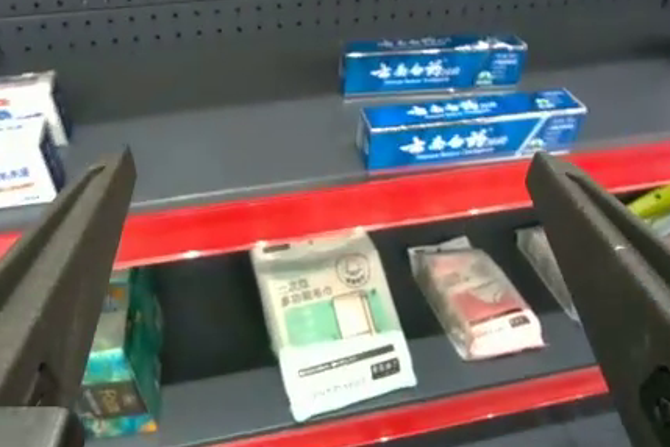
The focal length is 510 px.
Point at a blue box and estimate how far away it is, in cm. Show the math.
Location: (495, 125)
Edges: (469, 97), (475, 159)
Apparent span = √((475 - 469)² + (159 - 97)²) = 62 px
Actual span ≈ 5.1 cm
Distance from the camera = focal length × actual span / apparent span = 510 × 5.1 / 62 = 42.0 cm
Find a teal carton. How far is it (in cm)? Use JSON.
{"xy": [117, 408], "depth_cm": 59.9}
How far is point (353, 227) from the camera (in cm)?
41.5
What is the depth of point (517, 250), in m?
0.891
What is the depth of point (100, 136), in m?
0.465
